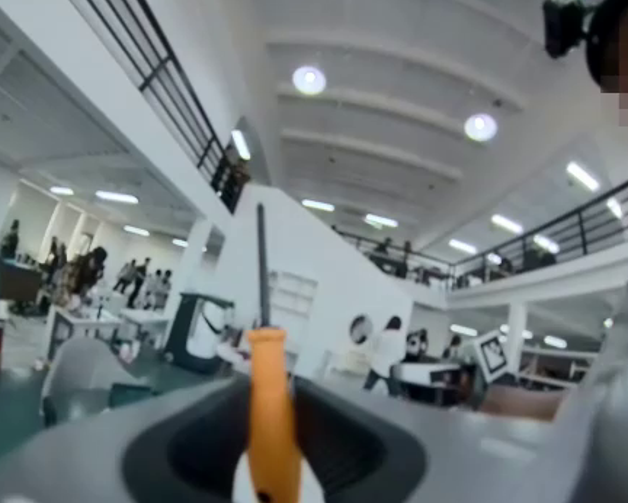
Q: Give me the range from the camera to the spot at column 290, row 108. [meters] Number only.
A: 5.370
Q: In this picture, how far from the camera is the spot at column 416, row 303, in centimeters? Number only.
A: 580.1
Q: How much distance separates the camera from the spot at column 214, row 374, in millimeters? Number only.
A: 2563
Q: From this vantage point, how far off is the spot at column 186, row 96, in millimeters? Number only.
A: 2371
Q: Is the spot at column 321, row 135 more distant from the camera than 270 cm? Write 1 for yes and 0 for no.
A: 1
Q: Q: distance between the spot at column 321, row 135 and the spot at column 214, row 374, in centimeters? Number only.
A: 634.8
